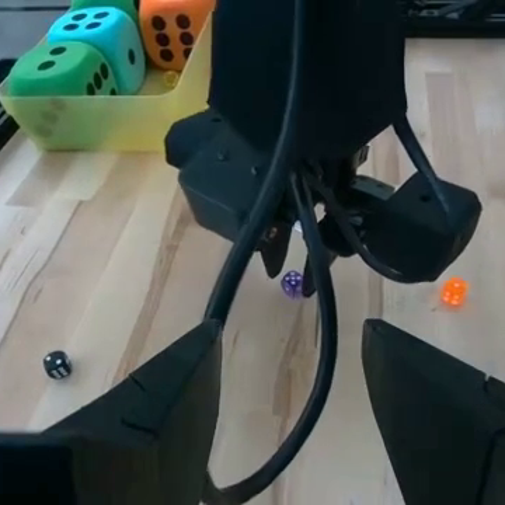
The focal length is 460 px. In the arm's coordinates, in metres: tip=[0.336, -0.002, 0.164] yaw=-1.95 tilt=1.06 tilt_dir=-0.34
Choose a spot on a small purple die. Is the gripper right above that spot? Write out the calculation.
Small purple die: pixel (292, 281)
Spot straight below the gripper: below the picture
Offset right in the picture ~ 0.003 m
Offset up in the picture ~ 0.143 m
Picture right, in the arm's axes = (cos(yaw), sin(yaw)) = (cos(-1.95), sin(-1.95)) = (-0.370, -0.929)
Picture up, in the arm's axes = (-sin(yaw), cos(yaw)) = (0.929, -0.370)
Move = offset right * picture right + offset up * picture up = 0.003 * (-0.370, -0.929) + 0.143 * (0.929, -0.370) = (0.132, -0.056) m
New position = tip + move = (0.336, -0.002) + (0.132, -0.056) = (0.468, -0.058) m
Length of the move = sqrt(0.132**2 + (-0.056)**2) = 0.143 m
Lined up (within 0.02 m)? 0.143 >= 0.02, so no
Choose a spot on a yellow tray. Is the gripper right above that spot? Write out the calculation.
Yellow tray: pixel (70, 124)
Spot straight below the gripper: below the picture
Offset right in the picture ~ -0.202 m
Offset up in the picture ~ 0.332 m
Picture right, in the arm's axes = (cos(yaw), sin(yaw)) = (cos(-1.95), sin(-1.95)) = (-0.370, -0.929)
Picture up, in the arm's axes = (-sin(yaw), cos(yaw)) = (0.929, -0.370)
Move = offset right * picture right + offset up * picture up = -0.202 * (-0.370, -0.929) + 0.332 * (0.929, -0.370) = (0.383, 0.065) m
New position = tip + move = (0.336, -0.002) + (0.383, 0.065) = (0.719, 0.063) m
Length of the move = sqrt(0.383**2 + 0.065**2) = 0.388 m
Lined up (within 0.02 m)? 0.388 >= 0.02, so no
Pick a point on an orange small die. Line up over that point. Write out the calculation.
Orange small die: pixel (453, 293)
Spot straight below the gripper: below the picture
Offset right in the picture ~ 0.114 m
Offset up in the picture ~ 0.127 m
Picture right, in the arm's axes = (cos(yaw), sin(yaw)) = (cos(-1.95), sin(-1.95)) = (-0.370, -0.929)
Picture up, in the arm's axes = (-sin(yaw), cos(yaw)) = (0.929, -0.370)
Move = offset right * picture right + offset up * picture up = 0.114 * (-0.370, -0.929) + 0.127 * (0.929, -0.370) = (0.076, -0.153) m
New position = tip + move = (0.336, -0.002) + (0.076, -0.153) = (0.412, -0.155) m
Length of the move = sqrt(0.076**2 + (-0.153)**2) = 0.171 m
Lined up before moving (within 0.02 m)? 0.171 >= 0.02, so no
